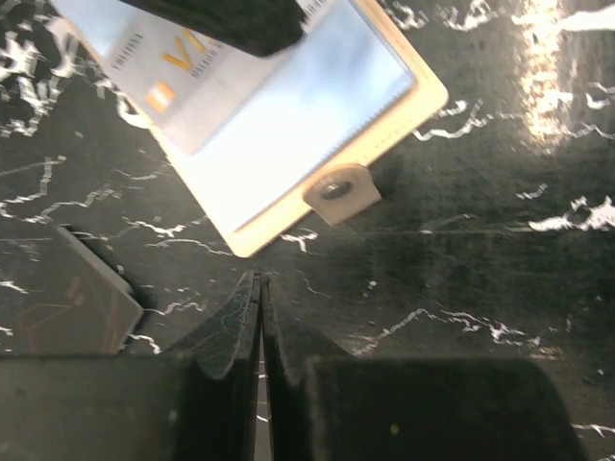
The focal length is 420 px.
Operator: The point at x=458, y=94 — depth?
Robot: approximately 15.4 cm
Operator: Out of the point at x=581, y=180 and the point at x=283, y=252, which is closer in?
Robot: the point at x=581, y=180
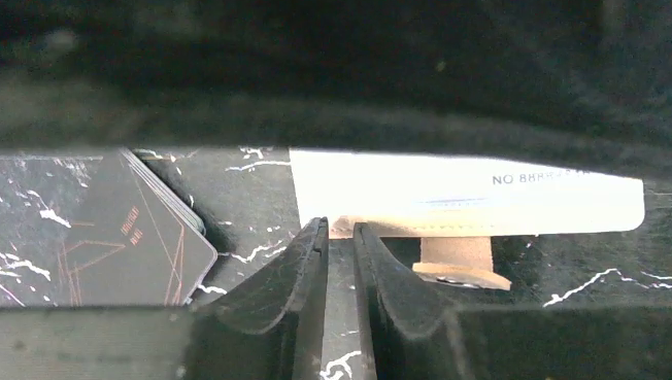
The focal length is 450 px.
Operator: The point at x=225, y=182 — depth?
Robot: approximately 17.3 cm
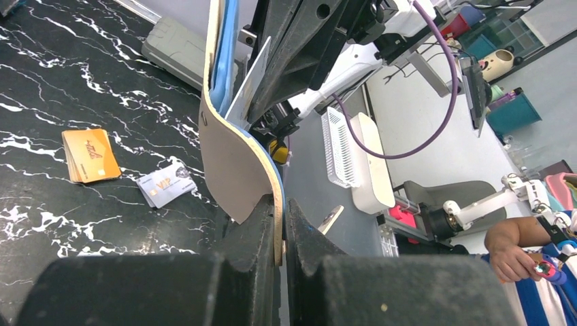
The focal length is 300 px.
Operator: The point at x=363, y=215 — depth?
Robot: approximately 87.4 cm
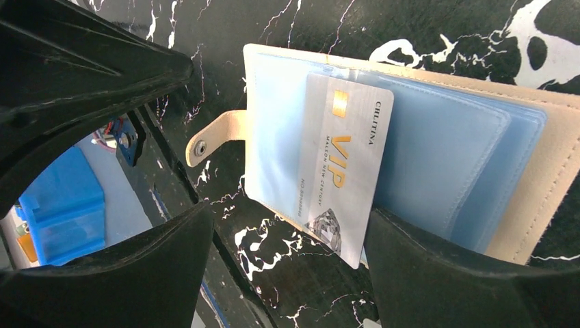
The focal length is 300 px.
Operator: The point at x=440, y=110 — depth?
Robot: approximately 10.9 cm
